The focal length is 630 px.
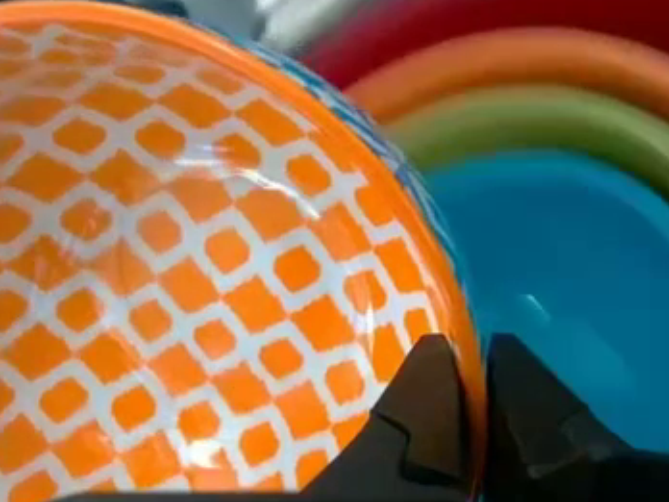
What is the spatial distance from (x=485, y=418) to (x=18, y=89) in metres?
0.105

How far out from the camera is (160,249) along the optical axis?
0.150 m

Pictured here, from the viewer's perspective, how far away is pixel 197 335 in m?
0.152

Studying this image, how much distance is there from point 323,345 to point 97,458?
0.061m

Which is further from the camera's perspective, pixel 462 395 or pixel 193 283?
pixel 193 283

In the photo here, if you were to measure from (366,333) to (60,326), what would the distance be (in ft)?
0.244

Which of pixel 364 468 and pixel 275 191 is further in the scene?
pixel 275 191

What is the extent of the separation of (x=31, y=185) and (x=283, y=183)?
56 millimetres

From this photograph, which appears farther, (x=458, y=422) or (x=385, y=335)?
(x=385, y=335)

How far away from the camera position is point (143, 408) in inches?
6.04

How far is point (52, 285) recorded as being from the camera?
0.152 metres

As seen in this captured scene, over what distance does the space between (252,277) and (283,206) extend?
0.019 m

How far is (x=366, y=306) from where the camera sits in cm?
13.6

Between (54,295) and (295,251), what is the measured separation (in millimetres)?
60

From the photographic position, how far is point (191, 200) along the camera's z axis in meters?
0.145

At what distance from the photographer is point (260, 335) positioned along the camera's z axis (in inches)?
5.81

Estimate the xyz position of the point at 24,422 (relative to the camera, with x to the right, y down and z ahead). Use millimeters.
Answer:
(-72, 40, 148)

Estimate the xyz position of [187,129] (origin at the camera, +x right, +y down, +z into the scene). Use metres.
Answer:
(-0.031, -0.026, 0.134)

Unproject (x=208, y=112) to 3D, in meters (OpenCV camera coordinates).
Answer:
(-0.025, -0.028, 0.129)

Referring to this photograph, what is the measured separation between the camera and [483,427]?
7.4cm

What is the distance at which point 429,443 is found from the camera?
66mm
